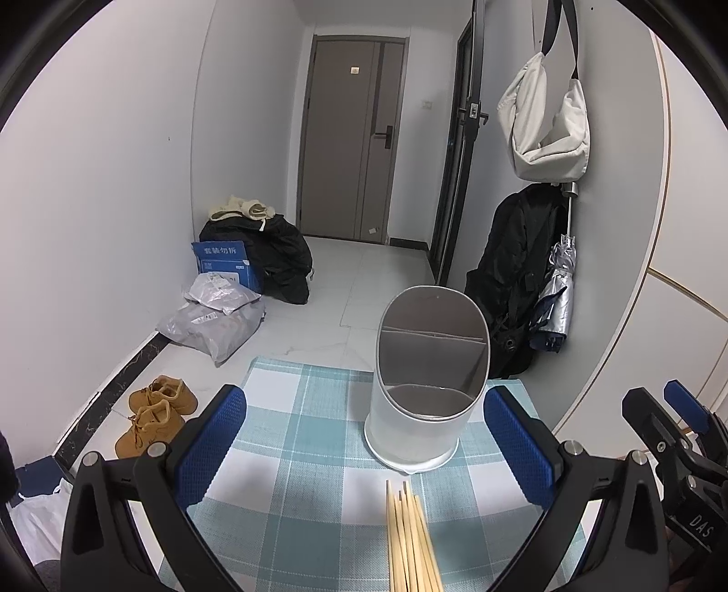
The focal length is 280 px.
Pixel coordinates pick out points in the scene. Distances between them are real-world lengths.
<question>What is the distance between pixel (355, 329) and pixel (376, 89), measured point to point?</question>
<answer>about 2.05 m</answer>
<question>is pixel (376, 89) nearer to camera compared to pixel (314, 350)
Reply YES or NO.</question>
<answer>NO</answer>
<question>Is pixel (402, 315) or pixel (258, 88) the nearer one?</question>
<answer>pixel (402, 315)</answer>
